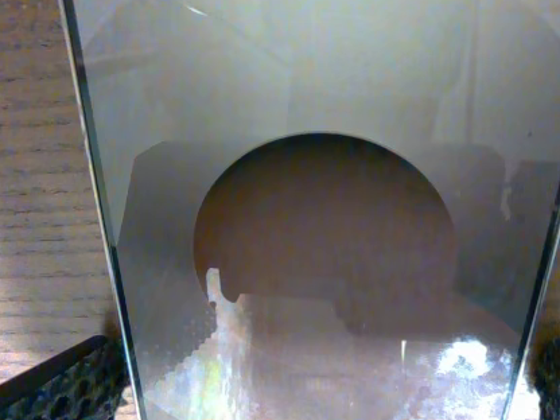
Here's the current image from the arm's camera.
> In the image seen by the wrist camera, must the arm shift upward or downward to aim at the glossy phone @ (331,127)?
up
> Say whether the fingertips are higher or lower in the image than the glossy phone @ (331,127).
lower
